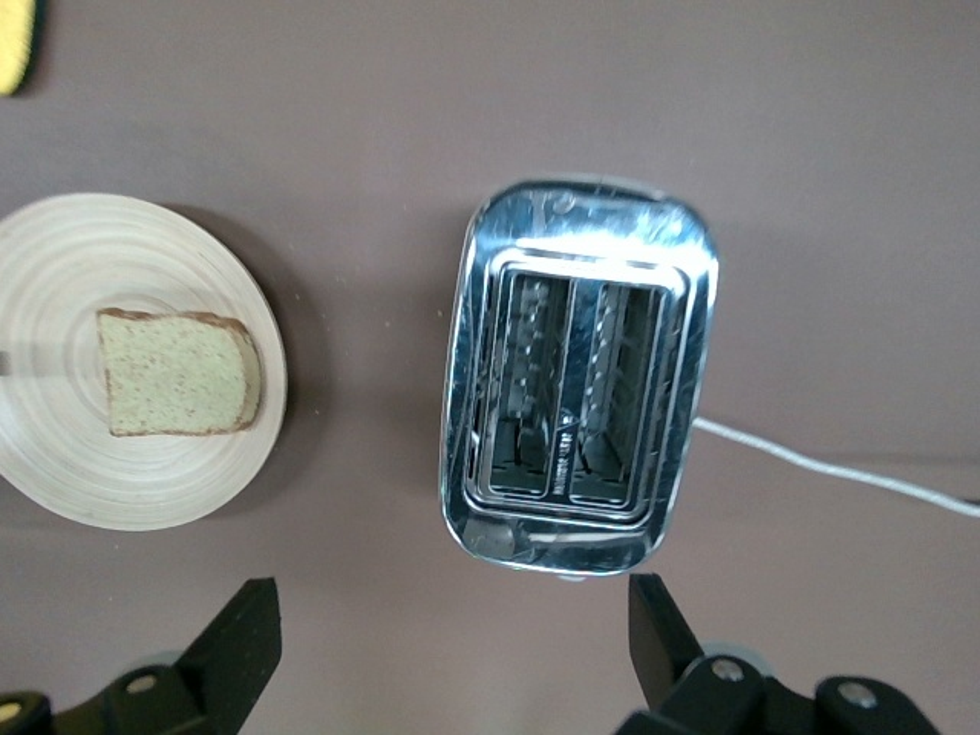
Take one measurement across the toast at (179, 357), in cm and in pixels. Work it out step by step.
Actual span ≈ 11.0 cm
Edge pixels: (179, 314), (179, 435)
Apparent span = 435 - 314 = 121 px
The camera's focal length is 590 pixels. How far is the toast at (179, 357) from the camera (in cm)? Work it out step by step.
Depth = focal length × actual span / apparent span = 590 × 11.0 / 121 = 53.6 cm
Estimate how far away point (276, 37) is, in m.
0.498
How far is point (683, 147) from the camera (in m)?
0.500
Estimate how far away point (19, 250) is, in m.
0.511
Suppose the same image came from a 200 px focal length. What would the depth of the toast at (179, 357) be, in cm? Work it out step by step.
Depth = focal length × actual span / apparent span = 200 × 11.0 / 121 = 18.2 cm
